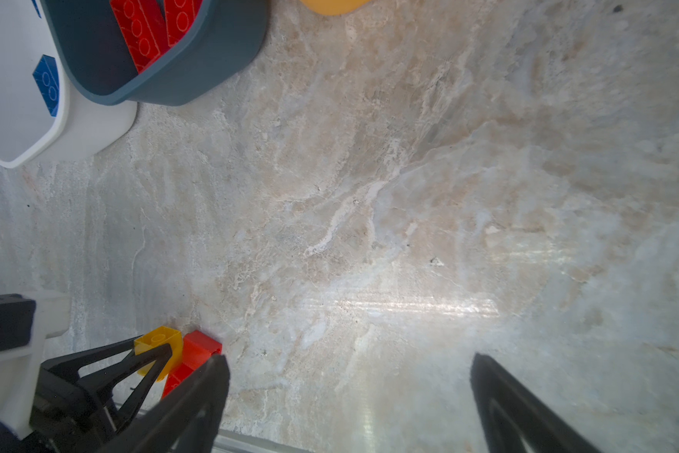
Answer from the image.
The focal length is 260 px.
1. Tool tip moves 10 centimeters along its heading. Still short of the square blue brick at (44, 73) afterwards? Answer yes or no.
yes
2. How far do I need to slide sideways to line up with the white tub at (67, 137)?
25.0 centimeters left
3. how much to move the arm left or right and up or down so it lines up with the square blue brick at (44, 73)
32.0 centimeters left; 9.7 centimeters up
4. What distance along the pointing axis separates the jaws from the white tub at (67, 137)?
18.0 centimeters
